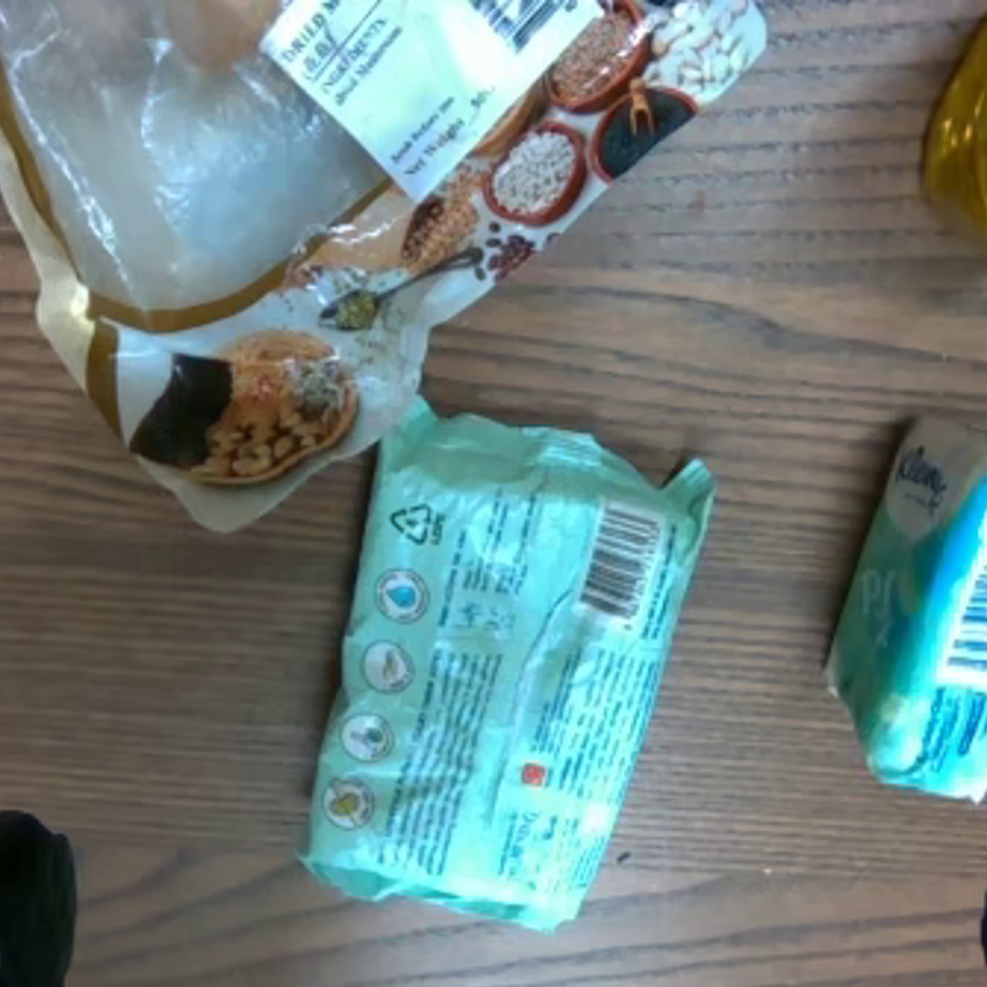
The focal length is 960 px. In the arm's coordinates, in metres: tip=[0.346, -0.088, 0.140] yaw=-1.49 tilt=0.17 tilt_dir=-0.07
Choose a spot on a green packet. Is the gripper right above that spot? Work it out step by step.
Green packet: at (528, 549)
Going straight down, the gripper lands at: (504, 524)
Error right in the picture ≈ 0.005 m
Error up in the picture ≈ -0.006 m
Picture right, in the arm's axes = (cos(yaw), sin(yaw)) = (cos(-1.49), sin(-1.49)) = (0.081, -0.997)
Picture up, in the arm's axes = (-sin(yaw), cos(yaw)) = (0.997, 0.081)
Move = error right × picture right + error up × picture up = 0.005 × (0.081, -0.997) + (-0.006) × (0.997, 0.081) = (-0.006, -0.005) m
Target = tip + move = (0.346, -0.088) + (-0.006, -0.005) = (0.340, -0.093) m
Length of the move = √((-0.006)² + (-0.005)²) = 0.008 m
Lined up (within 0.02 m)? 0.008 < 0.02, so yes
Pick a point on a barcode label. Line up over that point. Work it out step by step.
Barcode label: at (626, 555)
Going straight down, the gripper lands at: (504, 524)
Error right in the picture ≈ 0.028 m
Error up in the picture ≈ -0.008 m
Picture right, in the arm's axes = (cos(yaw), sin(yaw)) = (cos(-1.49), sin(-1.49)) = (0.081, -0.997)
Picture up, in the arm's axes = (-sin(yaw), cos(yaw)) = (0.997, 0.081)
Move = error right × picture right + error up × picture up = 0.028 × (0.081, -0.997) + (-0.008) × (0.997, 0.081) = (-0.006, -0.029) m
Target = tip + move = (0.346, -0.088) + (-0.006, -0.029) = (0.340, -0.117) m
Length of the move = √((-0.006)² + (-0.029)²) = 0.030 m
Lined up already (within 0.02 m)? 0.030 ≥ 0.02, so no
